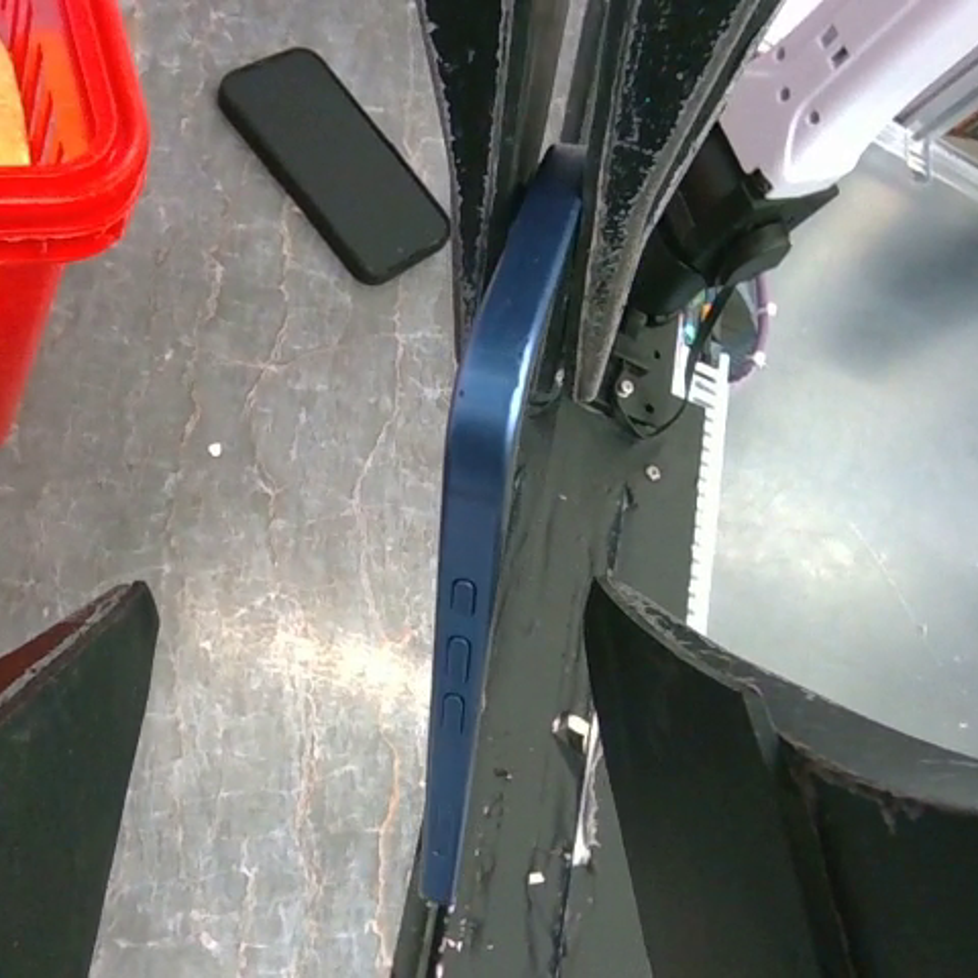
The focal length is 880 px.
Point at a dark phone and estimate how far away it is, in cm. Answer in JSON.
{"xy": [292, 111], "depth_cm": 51.7}
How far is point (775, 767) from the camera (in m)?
0.080
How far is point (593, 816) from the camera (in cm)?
45.2
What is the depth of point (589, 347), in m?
0.141
